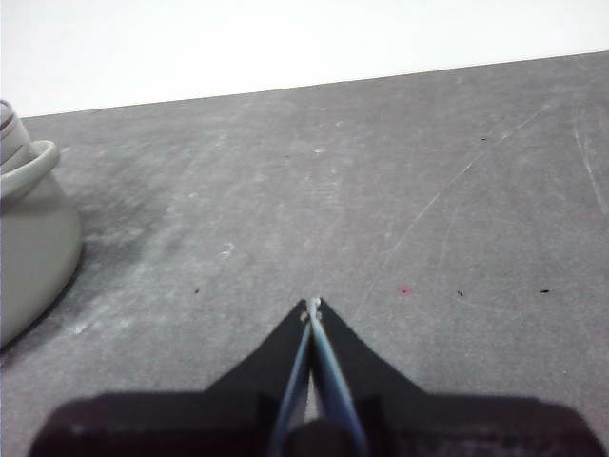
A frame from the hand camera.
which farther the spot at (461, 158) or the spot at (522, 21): the spot at (522, 21)
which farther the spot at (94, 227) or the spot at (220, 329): the spot at (94, 227)
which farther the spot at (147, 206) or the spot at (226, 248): the spot at (147, 206)
